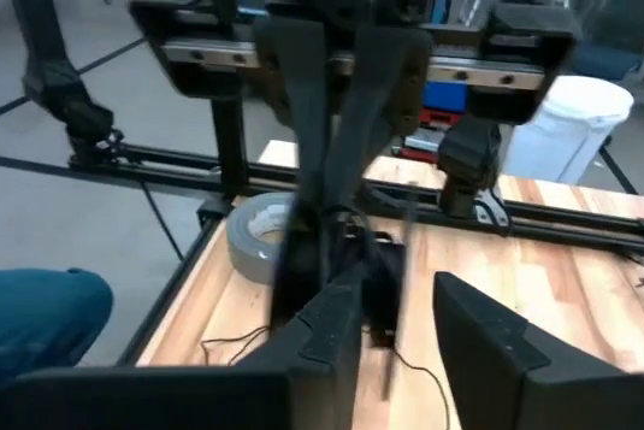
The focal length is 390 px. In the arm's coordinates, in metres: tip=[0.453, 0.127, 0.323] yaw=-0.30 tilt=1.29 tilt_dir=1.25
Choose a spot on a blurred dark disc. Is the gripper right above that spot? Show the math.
Blurred dark disc: pixel (299, 258)
Going straight down, the gripper lands: below the picture
Error right in the picture ≈ -0.032 m
Error up in the picture ≈ 0.025 m
Picture right, in the arm's axes = (cos(yaw), sin(yaw)) = (cos(-0.30), sin(-0.30)) = (0.955, -0.296)
Picture up, in the arm's axes = (-sin(yaw), cos(yaw)) = (0.296, 0.955)
Move = error right × picture right + error up × picture up = -0.032 × (0.955, -0.296) + 0.025 × (0.296, 0.955) = (-0.023, 0.033) m
New position = tip + move = (0.453, 0.127) + (-0.023, 0.033) = (0.430, 0.160) m
Length of the move = √((-0.023)² + 0.033²) = 0.040 m
Lined up (within 0.02 m)? 0.040 ≥ 0.02, so no
